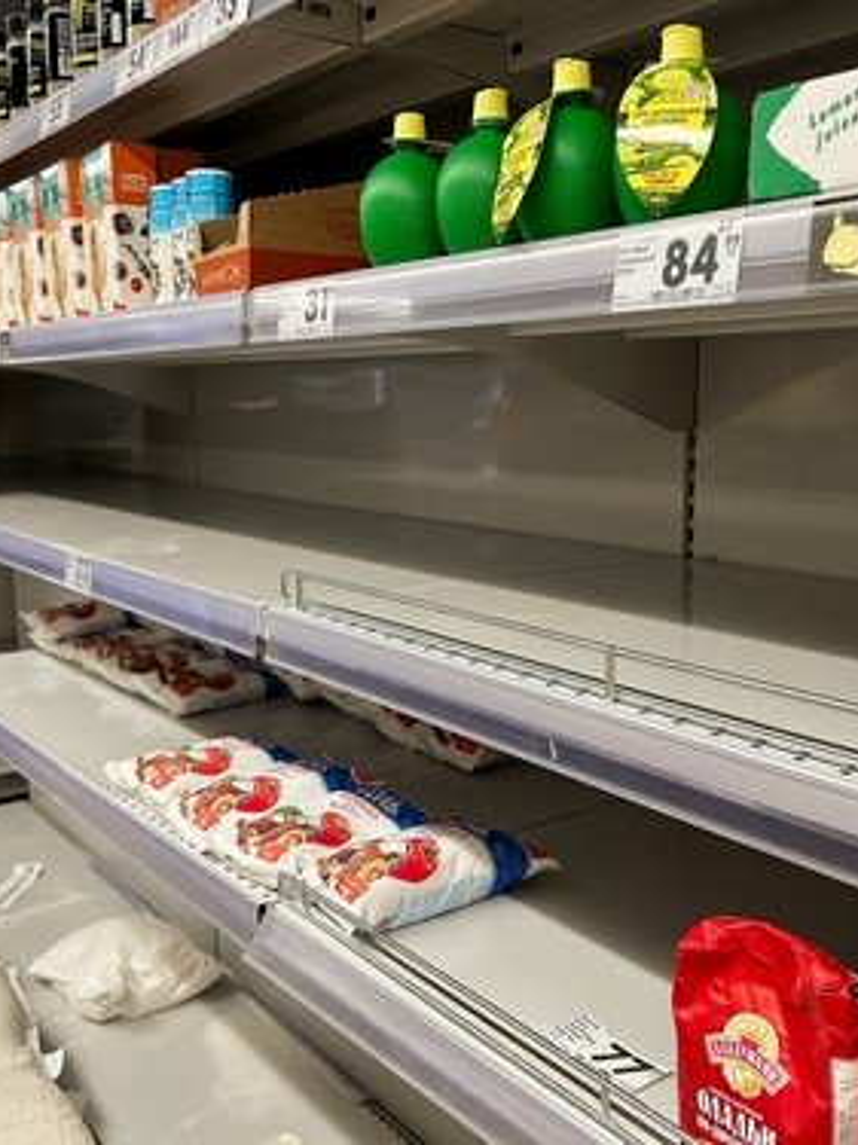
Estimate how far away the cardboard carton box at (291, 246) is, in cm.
132.1
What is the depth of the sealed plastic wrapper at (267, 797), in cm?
151.1
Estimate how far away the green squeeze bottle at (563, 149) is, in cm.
90.4
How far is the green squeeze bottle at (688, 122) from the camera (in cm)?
80.0
